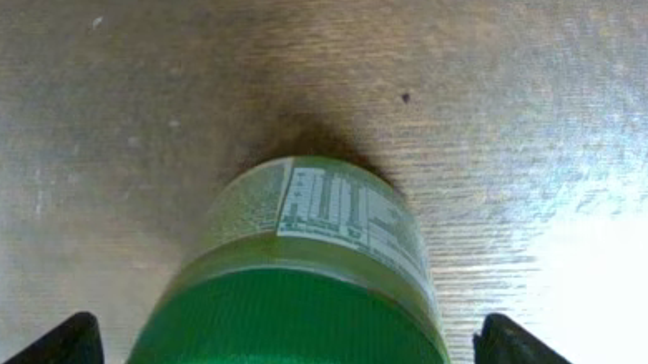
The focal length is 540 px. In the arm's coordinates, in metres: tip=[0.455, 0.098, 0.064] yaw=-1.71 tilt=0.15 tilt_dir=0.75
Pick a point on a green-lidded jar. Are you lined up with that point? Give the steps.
Green-lidded jar: at (289, 356)
Spot straight below the gripper: (281, 343)
Offset right in the picture ~ 0.002 m
Offset up in the picture ~ 0.006 m, after correcting for the viewing angle (in raw pixels, the point is below the landing spot)
Picture right, in the arm's axes = (cos(yaw), sin(yaw)) = (cos(-1.71), sin(-1.71)) = (-0.139, -0.990)
Picture up, in the arm's axes = (-sin(yaw), cos(yaw)) = (0.990, -0.139)
Move = offset right * picture right + offset up * picture up = 0.002 * (-0.139, -0.990) + 0.006 * (0.990, -0.139) = (0.006, -0.003) m
Goal = tip + move = (0.455, 0.098) + (0.006, -0.003) = (0.461, 0.095) m
Length of the move = sqrt(0.006**2 + (-0.003)**2) = 0.007 m
Lined up (within 0.02 m)? 0.007 < 0.02, so yes
